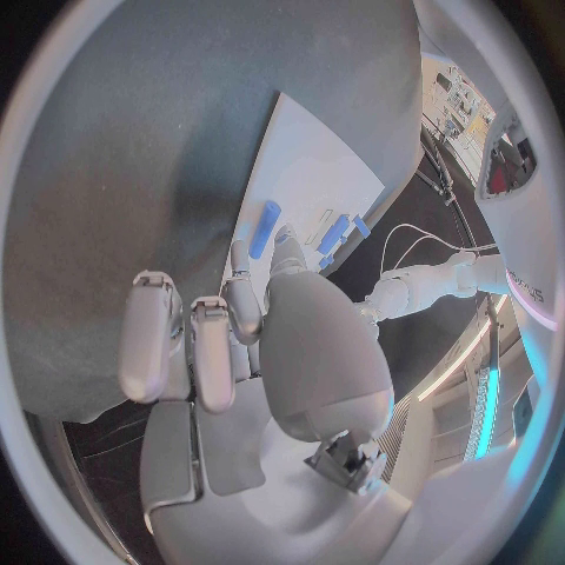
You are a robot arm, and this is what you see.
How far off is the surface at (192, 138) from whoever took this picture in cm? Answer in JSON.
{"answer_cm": 6.1}
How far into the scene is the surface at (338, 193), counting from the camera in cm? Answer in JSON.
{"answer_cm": 19.6}
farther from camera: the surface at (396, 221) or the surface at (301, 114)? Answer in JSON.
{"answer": "surface at (396, 221)"}
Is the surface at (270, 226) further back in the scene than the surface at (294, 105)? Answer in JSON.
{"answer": true}
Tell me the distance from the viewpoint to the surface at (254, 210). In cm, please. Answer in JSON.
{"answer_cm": 12.7}
